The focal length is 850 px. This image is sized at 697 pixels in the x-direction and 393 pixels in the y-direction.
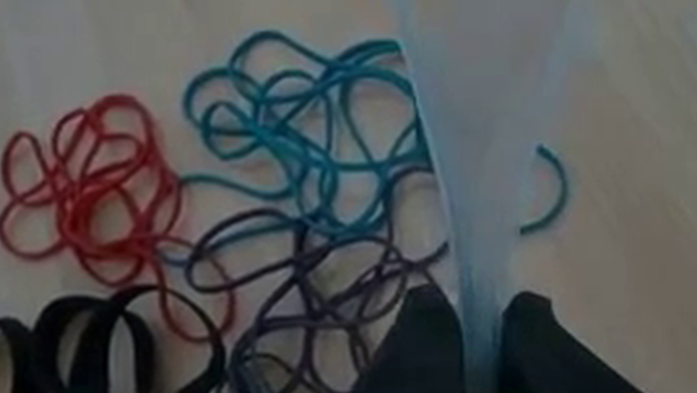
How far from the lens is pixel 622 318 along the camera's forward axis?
26.2cm

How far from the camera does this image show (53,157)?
1.162 ft

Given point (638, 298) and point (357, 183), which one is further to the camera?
point (357, 183)

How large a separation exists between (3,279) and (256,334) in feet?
0.378

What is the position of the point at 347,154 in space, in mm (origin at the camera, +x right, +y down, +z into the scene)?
(0, -15, 312)

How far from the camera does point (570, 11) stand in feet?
1.002

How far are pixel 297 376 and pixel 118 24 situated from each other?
17.9 centimetres

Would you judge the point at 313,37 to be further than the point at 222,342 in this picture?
Yes

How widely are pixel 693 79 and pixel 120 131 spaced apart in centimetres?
22.0

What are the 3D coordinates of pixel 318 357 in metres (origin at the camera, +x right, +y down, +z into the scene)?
(-0.010, 0.054, 0.287)

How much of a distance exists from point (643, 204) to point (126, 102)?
0.209 meters

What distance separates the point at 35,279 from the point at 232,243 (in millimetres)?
84

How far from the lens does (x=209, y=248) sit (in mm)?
315

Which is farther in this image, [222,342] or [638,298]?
[222,342]

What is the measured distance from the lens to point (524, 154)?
291 millimetres

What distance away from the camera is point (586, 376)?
0.078 m

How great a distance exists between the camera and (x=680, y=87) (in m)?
0.282

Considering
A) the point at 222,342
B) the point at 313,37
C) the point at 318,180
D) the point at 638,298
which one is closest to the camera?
the point at 638,298

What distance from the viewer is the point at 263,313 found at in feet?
0.963

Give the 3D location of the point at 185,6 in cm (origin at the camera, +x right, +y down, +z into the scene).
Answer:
(-6.9, -8.1, 36.2)

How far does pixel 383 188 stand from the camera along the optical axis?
0.302 m

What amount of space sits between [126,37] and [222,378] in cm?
16.0

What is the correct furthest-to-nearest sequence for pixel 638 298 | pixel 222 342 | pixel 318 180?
pixel 318 180
pixel 222 342
pixel 638 298
